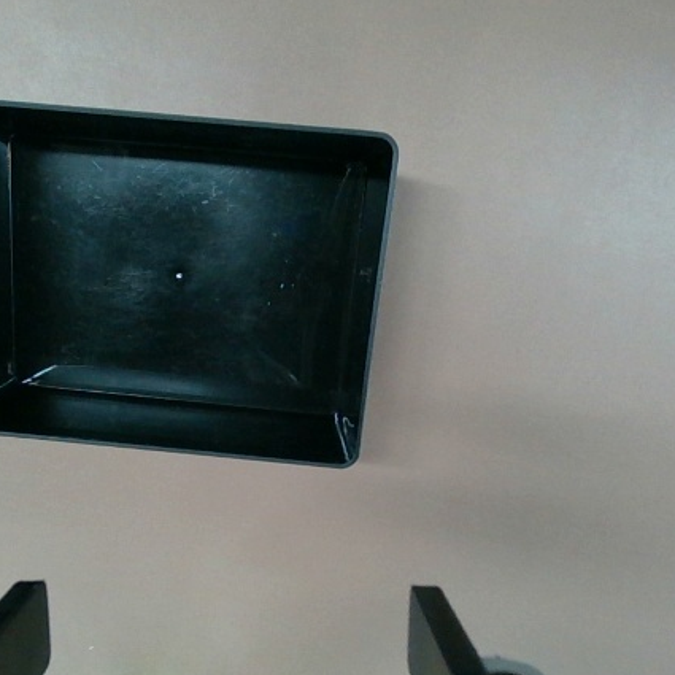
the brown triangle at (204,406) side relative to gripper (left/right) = Not visible.
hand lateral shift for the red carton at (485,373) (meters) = No red carton in this image.
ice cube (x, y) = Not visible.
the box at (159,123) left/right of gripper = left
